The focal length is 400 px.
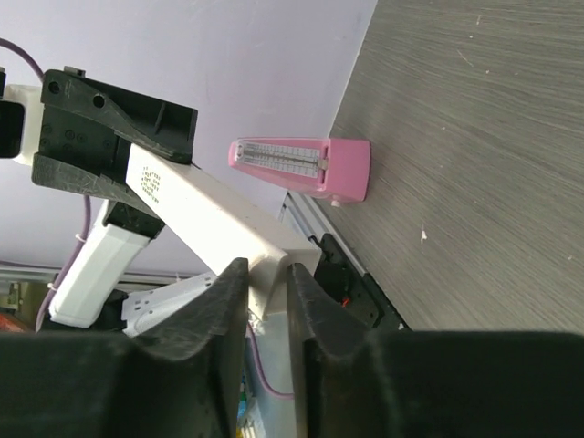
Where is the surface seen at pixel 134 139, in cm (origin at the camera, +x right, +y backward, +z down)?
(-9.4, -23.0, -4.7)

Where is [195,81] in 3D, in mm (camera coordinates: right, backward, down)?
(-171, -689, -242)

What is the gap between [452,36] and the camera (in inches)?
18.63

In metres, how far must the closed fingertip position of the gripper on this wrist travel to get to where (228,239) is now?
0.021

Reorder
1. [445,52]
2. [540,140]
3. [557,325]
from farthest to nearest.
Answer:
[445,52] > [540,140] > [557,325]

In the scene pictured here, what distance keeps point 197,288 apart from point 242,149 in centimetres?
20.4

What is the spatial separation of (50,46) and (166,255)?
0.444 m

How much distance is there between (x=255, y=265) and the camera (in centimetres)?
14.4

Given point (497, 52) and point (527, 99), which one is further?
point (497, 52)

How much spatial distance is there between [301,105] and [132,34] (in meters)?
0.319

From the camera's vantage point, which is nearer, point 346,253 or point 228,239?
point 228,239

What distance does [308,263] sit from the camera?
151mm

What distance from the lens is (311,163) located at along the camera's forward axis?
58.0cm

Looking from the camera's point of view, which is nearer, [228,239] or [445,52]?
[228,239]

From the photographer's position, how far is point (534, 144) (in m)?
0.363

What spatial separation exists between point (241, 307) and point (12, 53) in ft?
2.315

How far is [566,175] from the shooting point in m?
0.334

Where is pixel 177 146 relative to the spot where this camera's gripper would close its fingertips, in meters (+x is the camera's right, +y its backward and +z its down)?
(-0.056, -0.074, -0.059)

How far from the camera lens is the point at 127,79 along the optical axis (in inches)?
25.87

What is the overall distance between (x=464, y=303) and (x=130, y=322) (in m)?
0.408

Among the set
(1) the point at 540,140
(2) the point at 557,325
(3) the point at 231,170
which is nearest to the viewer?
(2) the point at 557,325

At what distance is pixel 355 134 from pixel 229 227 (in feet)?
1.713

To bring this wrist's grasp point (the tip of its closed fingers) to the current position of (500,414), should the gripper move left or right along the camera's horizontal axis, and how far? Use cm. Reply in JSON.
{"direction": "right", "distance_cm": 2.6}

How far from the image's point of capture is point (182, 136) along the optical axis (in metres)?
0.255

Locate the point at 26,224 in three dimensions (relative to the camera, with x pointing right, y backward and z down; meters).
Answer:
(-0.514, -0.736, 0.010)

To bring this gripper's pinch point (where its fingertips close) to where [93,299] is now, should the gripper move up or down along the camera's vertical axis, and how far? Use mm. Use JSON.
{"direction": "down", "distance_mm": 80}

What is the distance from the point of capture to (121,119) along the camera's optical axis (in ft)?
0.777
